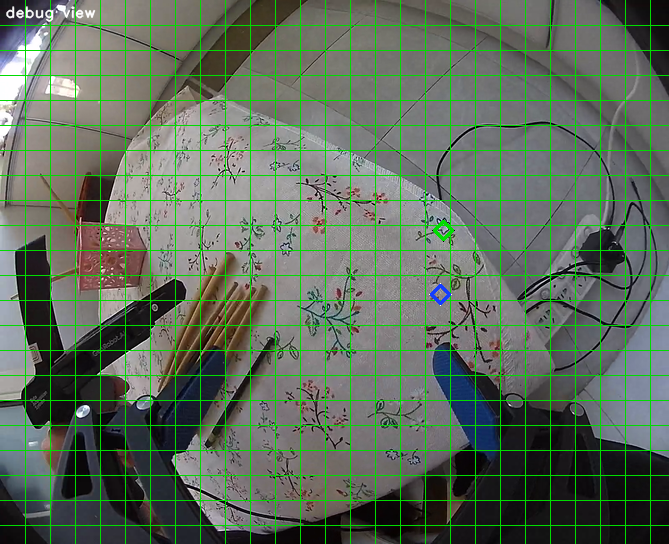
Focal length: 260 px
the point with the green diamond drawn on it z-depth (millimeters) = 138
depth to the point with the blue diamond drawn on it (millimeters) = 127
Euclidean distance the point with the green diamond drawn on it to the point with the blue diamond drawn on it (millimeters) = 39
